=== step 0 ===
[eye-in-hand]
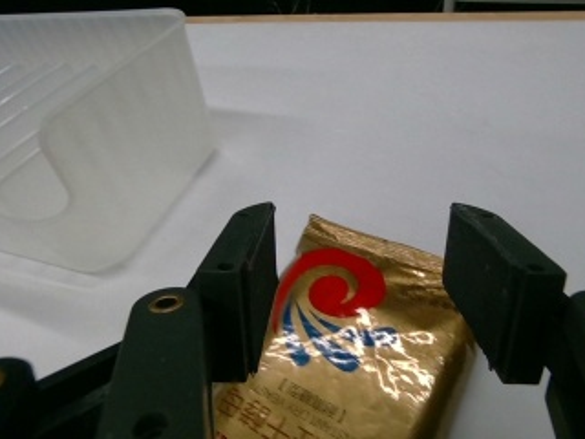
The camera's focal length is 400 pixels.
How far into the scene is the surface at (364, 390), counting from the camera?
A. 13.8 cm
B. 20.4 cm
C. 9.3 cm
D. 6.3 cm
A. 13.8 cm
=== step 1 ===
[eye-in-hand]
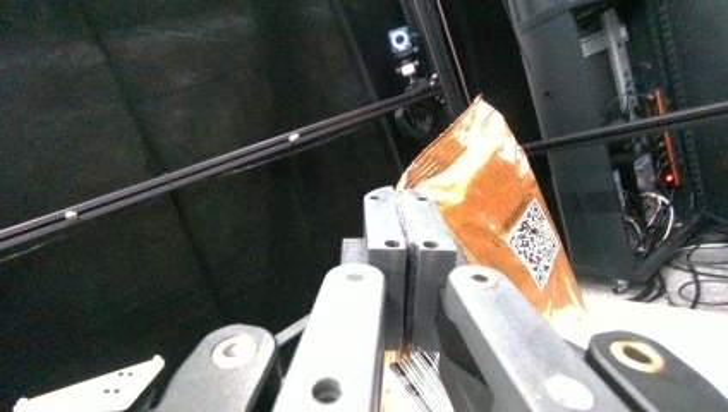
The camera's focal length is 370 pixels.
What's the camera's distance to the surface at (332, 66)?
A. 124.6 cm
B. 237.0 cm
A. 124.6 cm
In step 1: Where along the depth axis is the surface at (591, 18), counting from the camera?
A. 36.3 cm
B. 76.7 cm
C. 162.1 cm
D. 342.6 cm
C. 162.1 cm
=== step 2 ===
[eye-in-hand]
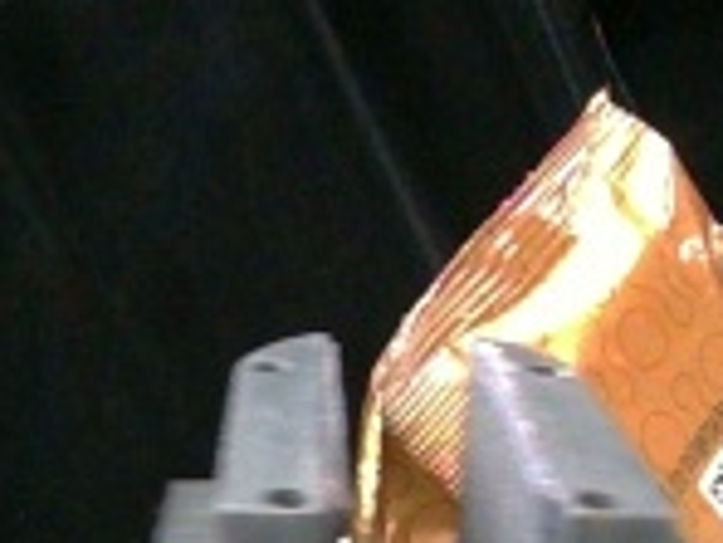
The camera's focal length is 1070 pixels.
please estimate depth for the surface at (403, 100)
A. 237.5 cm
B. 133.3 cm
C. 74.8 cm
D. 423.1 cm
B. 133.3 cm
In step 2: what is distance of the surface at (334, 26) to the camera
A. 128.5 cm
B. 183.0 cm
A. 128.5 cm
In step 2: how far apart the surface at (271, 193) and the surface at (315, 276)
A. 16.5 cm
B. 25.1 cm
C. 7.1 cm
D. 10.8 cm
D. 10.8 cm
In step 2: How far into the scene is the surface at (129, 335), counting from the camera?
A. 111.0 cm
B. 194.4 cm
A. 111.0 cm
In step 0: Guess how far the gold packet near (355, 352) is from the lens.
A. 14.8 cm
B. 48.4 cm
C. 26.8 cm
A. 14.8 cm
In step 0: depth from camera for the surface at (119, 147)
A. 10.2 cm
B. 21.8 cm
B. 21.8 cm
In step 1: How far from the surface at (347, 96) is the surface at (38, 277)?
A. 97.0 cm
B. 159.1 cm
A. 97.0 cm
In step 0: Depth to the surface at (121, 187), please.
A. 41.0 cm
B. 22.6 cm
B. 22.6 cm
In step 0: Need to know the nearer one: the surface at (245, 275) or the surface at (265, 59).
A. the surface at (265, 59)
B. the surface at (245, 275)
B. the surface at (245, 275)
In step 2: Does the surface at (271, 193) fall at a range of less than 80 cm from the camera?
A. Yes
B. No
B. No
